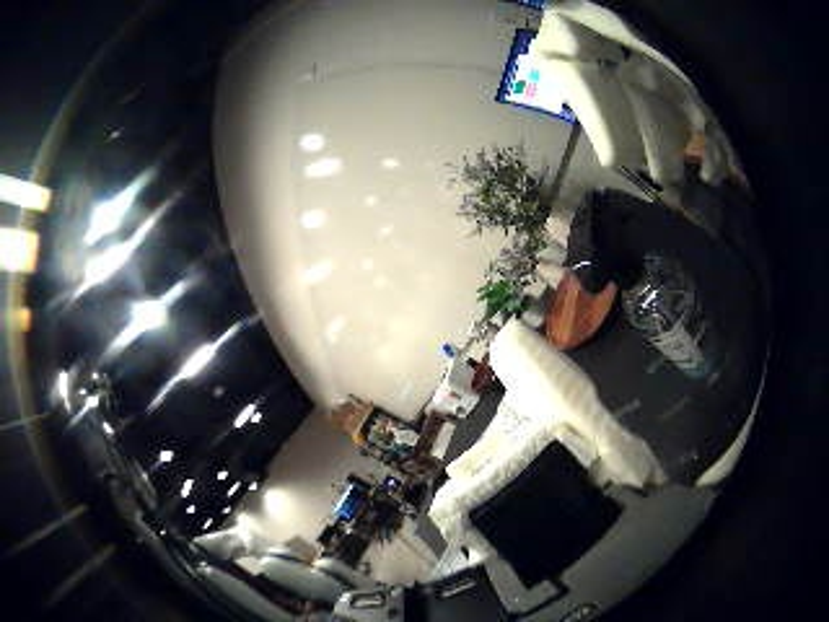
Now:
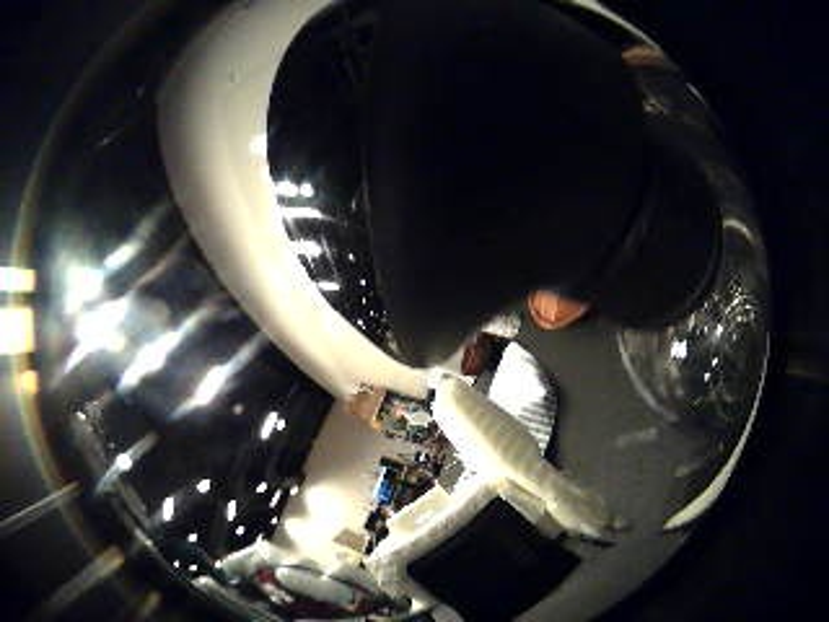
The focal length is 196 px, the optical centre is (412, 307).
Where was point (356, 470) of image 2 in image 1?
[319, 483]
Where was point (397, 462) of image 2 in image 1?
[365, 482]
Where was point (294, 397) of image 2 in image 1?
[274, 395]
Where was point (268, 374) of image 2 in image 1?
[254, 361]
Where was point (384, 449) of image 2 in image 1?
[354, 468]
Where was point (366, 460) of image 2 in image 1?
[332, 475]
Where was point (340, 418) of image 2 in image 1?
[315, 427]
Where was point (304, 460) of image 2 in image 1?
[269, 459]
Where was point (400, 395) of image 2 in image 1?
[388, 413]
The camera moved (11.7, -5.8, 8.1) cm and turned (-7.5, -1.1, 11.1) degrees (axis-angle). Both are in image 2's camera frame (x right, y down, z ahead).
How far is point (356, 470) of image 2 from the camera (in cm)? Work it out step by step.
In image 1: (319, 483)
Lens distortion: too large to triangulate
Depth ≈ 438.2 cm
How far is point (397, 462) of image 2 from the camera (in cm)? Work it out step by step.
In image 1: (365, 482)
Lens distortion: too large to triangulate
Depth ≈ 417.1 cm
